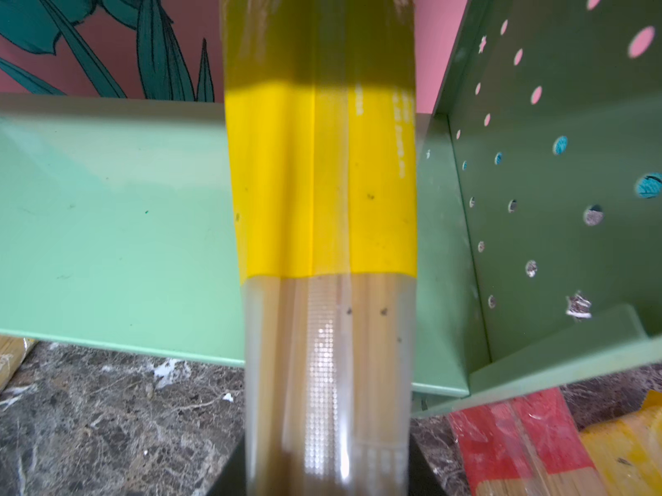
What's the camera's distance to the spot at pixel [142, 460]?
about 21.2 cm
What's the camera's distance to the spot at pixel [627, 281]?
about 6.8 cm
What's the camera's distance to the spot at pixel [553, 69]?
about 10.5 cm
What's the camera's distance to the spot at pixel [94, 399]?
about 23.4 cm
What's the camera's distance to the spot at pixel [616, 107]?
about 7.8 cm
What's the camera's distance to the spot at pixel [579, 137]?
about 9.0 cm
